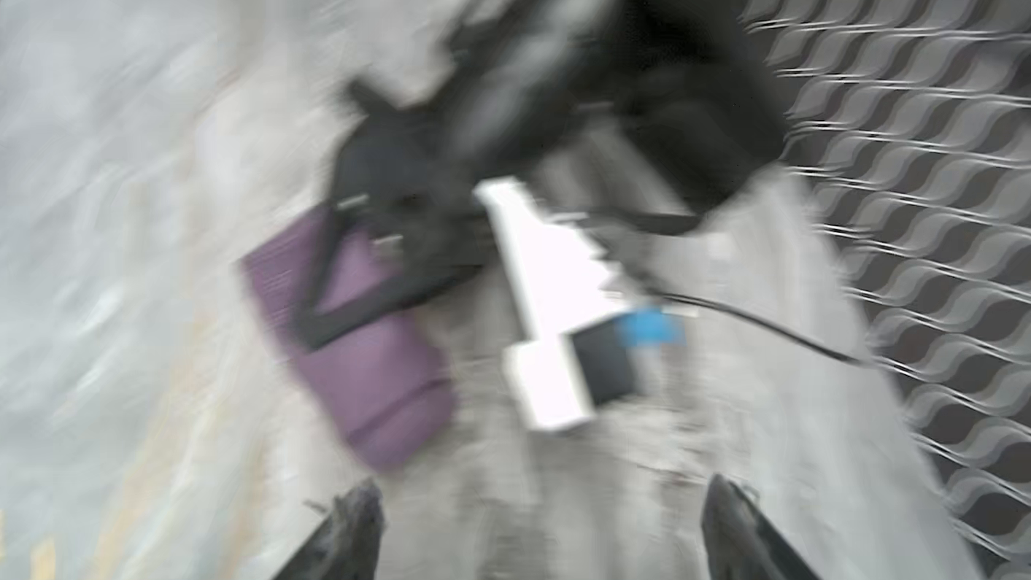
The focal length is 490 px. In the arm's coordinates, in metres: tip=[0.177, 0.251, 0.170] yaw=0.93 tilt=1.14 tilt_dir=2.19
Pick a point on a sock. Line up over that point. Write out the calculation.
Sock: at (360, 354)
Going straight down, the gripper lands at: (333, 550)
Offset right in the image ≈ -0.014 m (as if seen from straight overhead; perspective puts the point's pixel right of the landing spot)
Offset up in the image ≈ 0.062 m
Image right, in the arm's axes = (cos(yaw), sin(yaw)) = (cos(0.93), sin(0.93)) = (0.598, 0.802)
Image up, in the arm's axes = (-sin(yaw), cos(yaw)) = (-0.802, 0.598)
Move = offset right × image right + offset up × image up = -0.014 × (0.598, 0.802) + 0.062 × (-0.802, 0.598) = (-0.058, 0.026) m
Goal = tip + move = (0.177, 0.251) + (-0.058, 0.026) = (0.119, 0.277) m
Length of the move = √((-0.058)² + 0.026²) = 0.064 m
Already lined up (within 0.02 m)? 0.064 ≥ 0.02, so no
